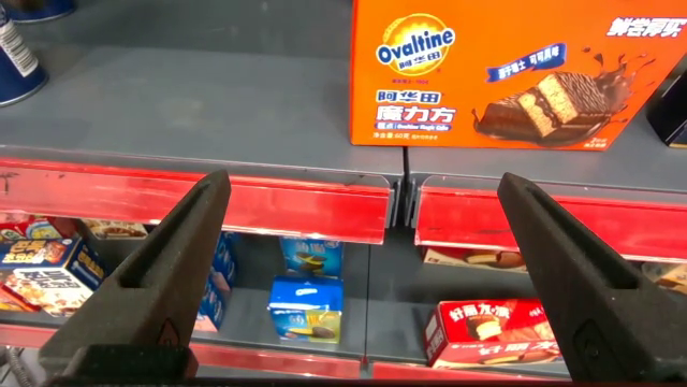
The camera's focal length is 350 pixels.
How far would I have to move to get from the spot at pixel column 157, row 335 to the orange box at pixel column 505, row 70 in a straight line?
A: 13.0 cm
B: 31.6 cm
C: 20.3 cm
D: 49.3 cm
C
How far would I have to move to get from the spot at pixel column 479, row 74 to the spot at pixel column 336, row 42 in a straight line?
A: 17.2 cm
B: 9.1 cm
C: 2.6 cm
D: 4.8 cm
A
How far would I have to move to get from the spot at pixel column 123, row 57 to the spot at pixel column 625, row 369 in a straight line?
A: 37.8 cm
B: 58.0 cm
A
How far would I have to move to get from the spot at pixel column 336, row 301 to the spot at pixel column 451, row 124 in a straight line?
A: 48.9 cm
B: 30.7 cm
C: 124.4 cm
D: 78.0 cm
B
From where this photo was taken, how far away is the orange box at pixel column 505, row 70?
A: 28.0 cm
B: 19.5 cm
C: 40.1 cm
B
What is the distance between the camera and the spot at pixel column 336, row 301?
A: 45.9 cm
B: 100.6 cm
A
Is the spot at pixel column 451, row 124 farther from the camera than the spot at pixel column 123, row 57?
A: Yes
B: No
B
